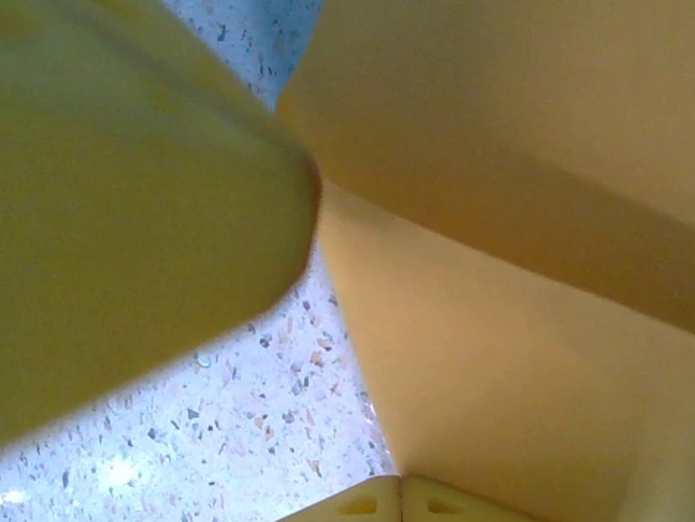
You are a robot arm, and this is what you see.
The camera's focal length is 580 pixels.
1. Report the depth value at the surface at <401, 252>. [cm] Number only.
9.7
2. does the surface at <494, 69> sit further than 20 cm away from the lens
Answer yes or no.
No
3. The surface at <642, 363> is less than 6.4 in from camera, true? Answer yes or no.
Yes
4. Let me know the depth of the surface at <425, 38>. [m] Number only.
0.096
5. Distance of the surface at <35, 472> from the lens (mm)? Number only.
183
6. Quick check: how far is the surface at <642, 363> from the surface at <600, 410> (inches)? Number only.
0.3
